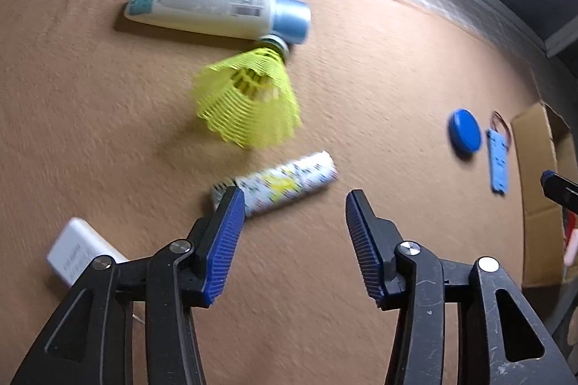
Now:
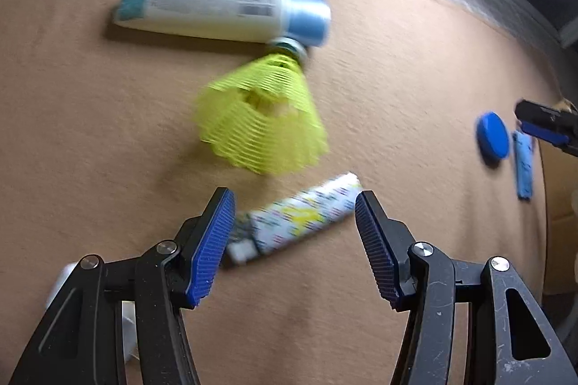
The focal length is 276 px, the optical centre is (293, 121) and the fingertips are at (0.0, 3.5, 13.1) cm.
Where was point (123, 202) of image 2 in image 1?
[125, 167]
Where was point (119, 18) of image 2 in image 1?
[129, 12]
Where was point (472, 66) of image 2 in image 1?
[447, 68]
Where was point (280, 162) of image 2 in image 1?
[262, 138]
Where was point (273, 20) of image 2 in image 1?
[261, 20]
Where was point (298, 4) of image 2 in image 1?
[284, 7]
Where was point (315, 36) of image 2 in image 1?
[297, 35]
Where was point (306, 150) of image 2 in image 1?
[285, 129]
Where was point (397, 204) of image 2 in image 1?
[367, 183]
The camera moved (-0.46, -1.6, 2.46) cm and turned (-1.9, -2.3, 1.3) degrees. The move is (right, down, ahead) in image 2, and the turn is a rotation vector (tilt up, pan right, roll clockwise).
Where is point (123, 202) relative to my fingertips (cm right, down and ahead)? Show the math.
In image 1: (125, 167)
Lens distortion: too large to triangulate
Estimated depth ≈ 11.3 cm
Right of the camera ≈ -8.4 cm
Down from the camera ≈ 4.0 cm
Offset = (right, down, depth) - fingertips = (-8.4, 4.0, 11.3) - (0.0, 3.5, 13.1) = (-8.4, 0.5, -1.8) cm
Would the fingertips close on that exact spot? no
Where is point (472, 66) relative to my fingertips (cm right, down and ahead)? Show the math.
In image 1: (447, 68)
Lens distortion: too large to triangulate
Estimated depth ≈ 25.3 cm
Right of the camera ≈ 19.7 cm
Down from the camera ≈ -6.1 cm
Offset = (right, down, depth) - fingertips = (19.7, -6.1, 25.3) - (0.0, 3.5, 13.1) = (19.7, -9.6, 12.2) cm
Would the fingertips close on that exact spot? no
